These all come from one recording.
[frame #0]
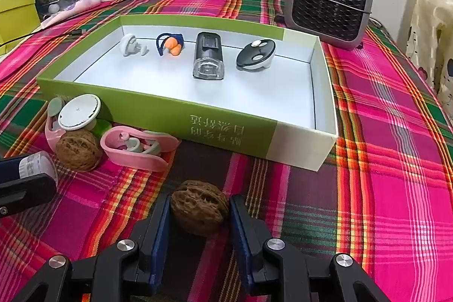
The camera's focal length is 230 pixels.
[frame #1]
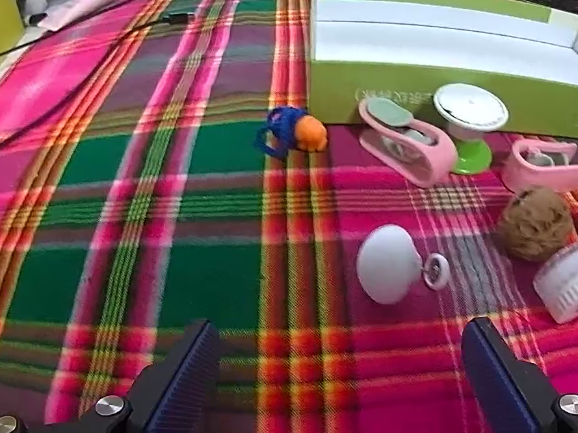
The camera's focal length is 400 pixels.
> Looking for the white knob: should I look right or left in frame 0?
left
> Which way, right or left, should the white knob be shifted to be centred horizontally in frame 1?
left
